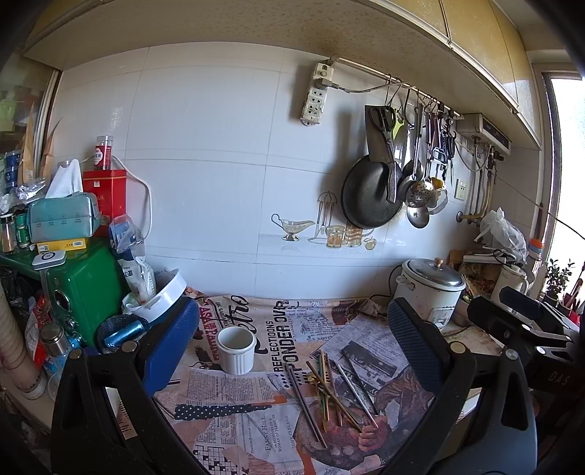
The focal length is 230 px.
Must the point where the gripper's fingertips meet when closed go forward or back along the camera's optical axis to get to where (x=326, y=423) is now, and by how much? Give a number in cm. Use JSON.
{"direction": "forward", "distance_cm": 20.4}

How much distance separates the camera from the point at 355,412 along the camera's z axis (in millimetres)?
363

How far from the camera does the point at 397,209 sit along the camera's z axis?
2.178ft

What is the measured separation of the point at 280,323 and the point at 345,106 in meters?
0.70

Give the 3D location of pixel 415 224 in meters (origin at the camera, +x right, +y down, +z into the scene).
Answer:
(0.408, -0.038, 0.671)

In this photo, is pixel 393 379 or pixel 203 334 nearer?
pixel 393 379

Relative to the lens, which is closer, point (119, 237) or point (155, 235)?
point (119, 237)

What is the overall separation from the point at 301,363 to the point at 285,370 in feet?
0.16

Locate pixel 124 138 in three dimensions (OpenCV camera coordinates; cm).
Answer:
(-49.8, -28.6, 47.6)

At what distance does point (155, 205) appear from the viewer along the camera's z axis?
0.56 metres

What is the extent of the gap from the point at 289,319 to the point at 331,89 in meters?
0.73

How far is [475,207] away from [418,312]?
63.7cm

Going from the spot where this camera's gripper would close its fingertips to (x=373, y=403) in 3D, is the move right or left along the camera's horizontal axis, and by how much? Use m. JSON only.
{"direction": "right", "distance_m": 0.183}

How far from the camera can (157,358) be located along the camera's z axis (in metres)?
0.07

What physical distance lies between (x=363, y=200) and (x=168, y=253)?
597 mm

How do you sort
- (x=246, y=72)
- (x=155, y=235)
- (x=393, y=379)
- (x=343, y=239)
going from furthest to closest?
(x=343, y=239), (x=155, y=235), (x=246, y=72), (x=393, y=379)

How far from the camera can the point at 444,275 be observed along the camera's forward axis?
61.5 cm

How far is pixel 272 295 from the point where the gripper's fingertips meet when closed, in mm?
615

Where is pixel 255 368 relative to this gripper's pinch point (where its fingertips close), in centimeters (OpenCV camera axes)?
(-9.2, 28.8, 34.0)

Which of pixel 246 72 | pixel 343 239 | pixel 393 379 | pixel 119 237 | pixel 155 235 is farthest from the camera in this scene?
pixel 343 239

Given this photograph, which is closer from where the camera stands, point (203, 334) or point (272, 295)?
point (203, 334)

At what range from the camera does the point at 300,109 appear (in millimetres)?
570

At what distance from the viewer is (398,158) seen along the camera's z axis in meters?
0.67

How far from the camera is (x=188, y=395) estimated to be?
34.8cm

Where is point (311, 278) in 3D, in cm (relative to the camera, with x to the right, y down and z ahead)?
(6.0, 14.3, 73.2)

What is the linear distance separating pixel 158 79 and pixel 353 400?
98.8 cm

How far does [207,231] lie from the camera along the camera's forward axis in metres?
0.62
